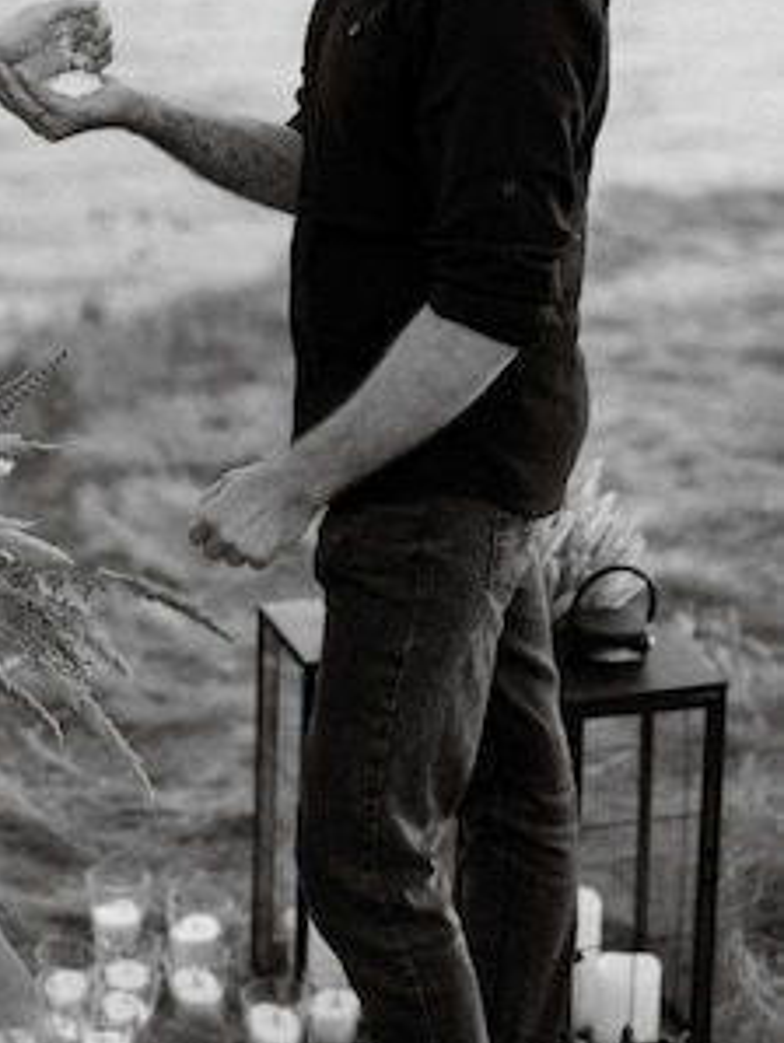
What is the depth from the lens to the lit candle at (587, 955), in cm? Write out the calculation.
Edges: (591, 886), (582, 1041)
True size across the line of sight ~ 18.1 cm
Size in pixels = sqrt((591 - 582)**2 + (1041 - 886)**2) = 155 px
Focal length ~ 2910 px
Distance from the camera = focal length * true size / size in pixels = 2910 * 18.1 / 155 = 339.8 cm
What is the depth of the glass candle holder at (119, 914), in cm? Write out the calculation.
Edges: (116, 856), (116, 956)
True size across the line of sight ~ 12.5 cm
Size in pixels = 956 - 856 = 100 px
Distance from the camera = focal length * true size / size in pixels = 2910 * 12.5 / 100 = 363.8 cm
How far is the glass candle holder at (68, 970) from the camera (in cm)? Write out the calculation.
Edges: (66, 933), (72, 1018)
True size across the line of sight ~ 10.3 cm
Size in pixels = sqrt((72 - 66)**2 + (1018 - 933)**2) = 85 px
Distance from the camera = focal length * true size / size in pixels = 2910 * 10.3 / 85 = 352.6 cm
